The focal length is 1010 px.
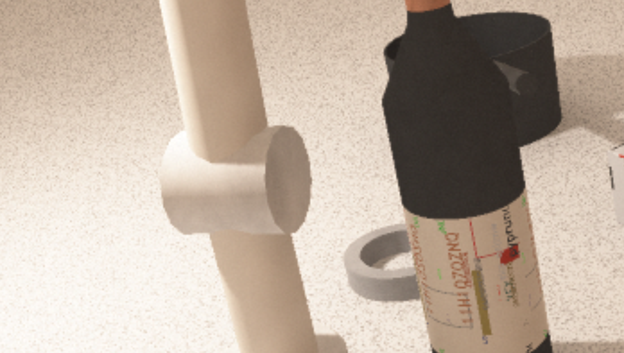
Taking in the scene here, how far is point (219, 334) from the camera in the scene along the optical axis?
0.936 meters

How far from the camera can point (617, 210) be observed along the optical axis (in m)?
0.970

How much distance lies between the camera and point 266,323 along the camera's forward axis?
2.537 feet

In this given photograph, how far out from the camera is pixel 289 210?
29.23 inches

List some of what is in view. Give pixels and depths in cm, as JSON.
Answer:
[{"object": "bottle", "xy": [467, 210], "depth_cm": 69.9}]

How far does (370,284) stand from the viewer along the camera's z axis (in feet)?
3.052

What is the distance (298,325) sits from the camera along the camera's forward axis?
78.5 cm
